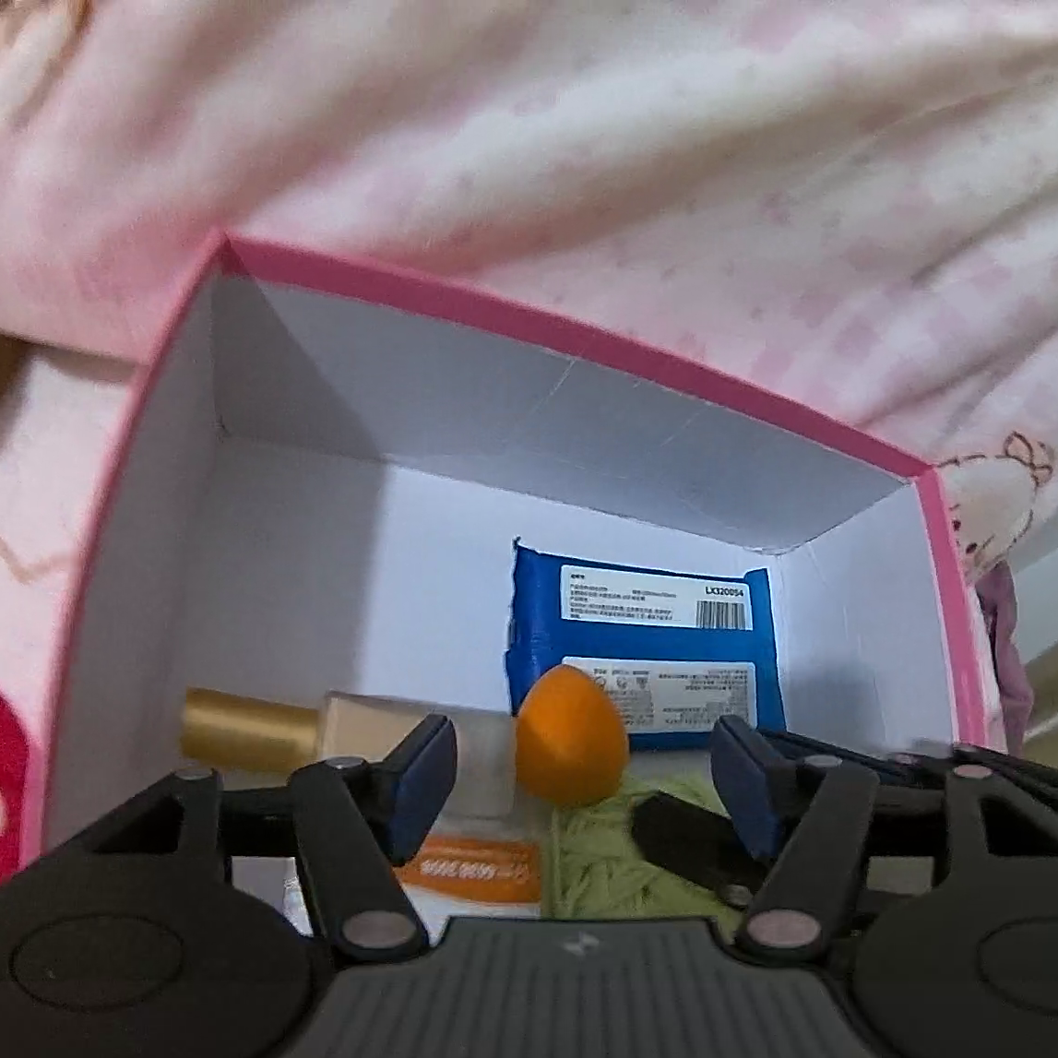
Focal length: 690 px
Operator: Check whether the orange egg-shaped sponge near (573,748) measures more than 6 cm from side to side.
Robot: No.
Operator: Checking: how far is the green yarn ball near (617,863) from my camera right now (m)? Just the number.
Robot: 0.205
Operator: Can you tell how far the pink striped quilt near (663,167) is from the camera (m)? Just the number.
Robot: 0.193
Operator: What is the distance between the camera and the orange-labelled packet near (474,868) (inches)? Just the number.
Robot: 8.1
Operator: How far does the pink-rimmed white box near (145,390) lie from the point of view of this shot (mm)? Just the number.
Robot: 142
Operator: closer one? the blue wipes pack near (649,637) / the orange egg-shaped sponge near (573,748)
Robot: orange egg-shaped sponge
